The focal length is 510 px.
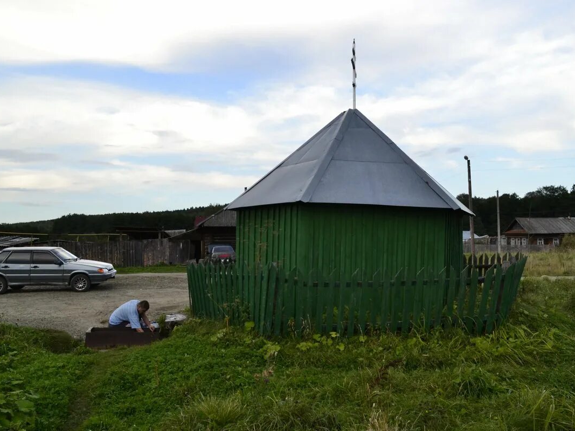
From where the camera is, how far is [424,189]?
374 inches

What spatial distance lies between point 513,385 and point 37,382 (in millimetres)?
5628

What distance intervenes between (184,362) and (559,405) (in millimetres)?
4395

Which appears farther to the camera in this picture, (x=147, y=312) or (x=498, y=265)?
(x=147, y=312)

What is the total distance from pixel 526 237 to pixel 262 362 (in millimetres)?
73658

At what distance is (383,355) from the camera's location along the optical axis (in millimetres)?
6819

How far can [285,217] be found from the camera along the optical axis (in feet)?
30.4

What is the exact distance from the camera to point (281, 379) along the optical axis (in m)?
6.10

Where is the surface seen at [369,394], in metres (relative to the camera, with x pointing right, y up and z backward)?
(0.89, -1.93, -5.48)

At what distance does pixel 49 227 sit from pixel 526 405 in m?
75.1

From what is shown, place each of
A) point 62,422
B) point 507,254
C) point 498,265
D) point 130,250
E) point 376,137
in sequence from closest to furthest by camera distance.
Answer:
point 62,422, point 498,265, point 376,137, point 507,254, point 130,250

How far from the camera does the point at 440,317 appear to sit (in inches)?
298

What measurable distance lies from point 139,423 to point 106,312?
8043mm

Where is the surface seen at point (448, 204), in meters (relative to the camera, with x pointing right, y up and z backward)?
(2.93, 0.19, -9.22)

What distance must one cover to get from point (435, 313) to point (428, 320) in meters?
0.20

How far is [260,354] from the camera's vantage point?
698 cm

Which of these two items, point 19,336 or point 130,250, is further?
point 130,250

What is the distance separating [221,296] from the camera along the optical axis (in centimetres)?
891

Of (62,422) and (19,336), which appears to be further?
(19,336)

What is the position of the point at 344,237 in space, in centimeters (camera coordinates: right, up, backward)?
(100, -39, -896)

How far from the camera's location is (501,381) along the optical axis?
6046mm

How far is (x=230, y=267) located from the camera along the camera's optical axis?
9.05 m

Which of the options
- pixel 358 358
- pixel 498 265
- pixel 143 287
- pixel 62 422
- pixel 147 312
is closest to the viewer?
pixel 62 422
